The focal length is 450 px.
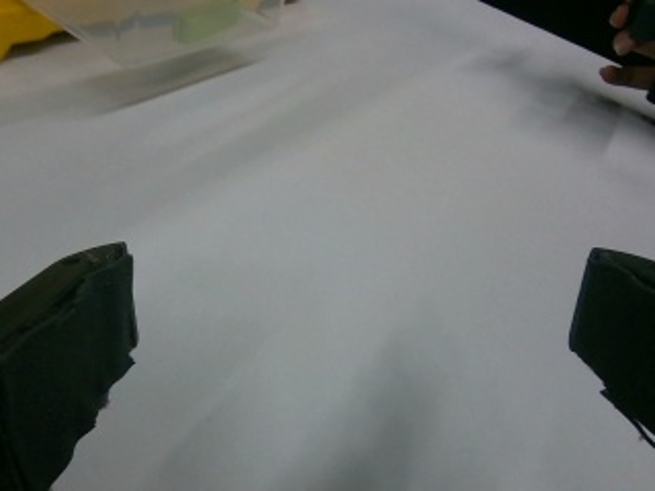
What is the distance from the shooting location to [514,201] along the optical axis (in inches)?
10.05

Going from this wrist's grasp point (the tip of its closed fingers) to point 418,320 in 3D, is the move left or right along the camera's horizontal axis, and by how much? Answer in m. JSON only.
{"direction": "right", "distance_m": 0.030}

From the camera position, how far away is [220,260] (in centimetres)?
16.3

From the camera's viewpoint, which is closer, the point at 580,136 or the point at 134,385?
the point at 134,385

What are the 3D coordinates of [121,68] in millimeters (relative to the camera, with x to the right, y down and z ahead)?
(-110, -95, 233)

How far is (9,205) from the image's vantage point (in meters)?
0.152

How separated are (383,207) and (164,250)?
10.5 centimetres

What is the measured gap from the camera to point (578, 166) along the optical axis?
31.2 centimetres

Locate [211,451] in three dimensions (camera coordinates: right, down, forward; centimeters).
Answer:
(-3.1, 5.5, 11.8)

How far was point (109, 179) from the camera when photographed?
6.91 inches

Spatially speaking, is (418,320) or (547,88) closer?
(418,320)

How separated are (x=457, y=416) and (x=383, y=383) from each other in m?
0.027

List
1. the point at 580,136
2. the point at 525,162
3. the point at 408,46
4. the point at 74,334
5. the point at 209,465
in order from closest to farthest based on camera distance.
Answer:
the point at 74,334 < the point at 209,465 < the point at 525,162 < the point at 580,136 < the point at 408,46

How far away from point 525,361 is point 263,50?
24.9cm

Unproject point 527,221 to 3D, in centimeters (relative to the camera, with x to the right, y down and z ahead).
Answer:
(10.8, -1.3, 24.4)

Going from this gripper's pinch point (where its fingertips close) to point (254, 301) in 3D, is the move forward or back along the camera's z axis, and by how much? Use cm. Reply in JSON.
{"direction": "forward", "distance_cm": 4.2}

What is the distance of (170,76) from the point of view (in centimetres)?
24.3

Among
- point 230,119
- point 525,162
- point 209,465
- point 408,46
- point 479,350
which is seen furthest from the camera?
point 408,46

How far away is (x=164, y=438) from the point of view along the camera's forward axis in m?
0.116

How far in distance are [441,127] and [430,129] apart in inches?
0.46

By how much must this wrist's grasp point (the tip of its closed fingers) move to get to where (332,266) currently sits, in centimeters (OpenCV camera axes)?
(-0.3, 0.1, 6.4)

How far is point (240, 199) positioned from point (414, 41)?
0.290 meters

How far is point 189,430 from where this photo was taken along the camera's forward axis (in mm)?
119

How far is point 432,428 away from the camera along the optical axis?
0.467 feet

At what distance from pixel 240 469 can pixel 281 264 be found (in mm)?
75

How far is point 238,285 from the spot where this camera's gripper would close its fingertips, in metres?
0.058

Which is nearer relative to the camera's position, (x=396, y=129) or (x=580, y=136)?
(x=396, y=129)
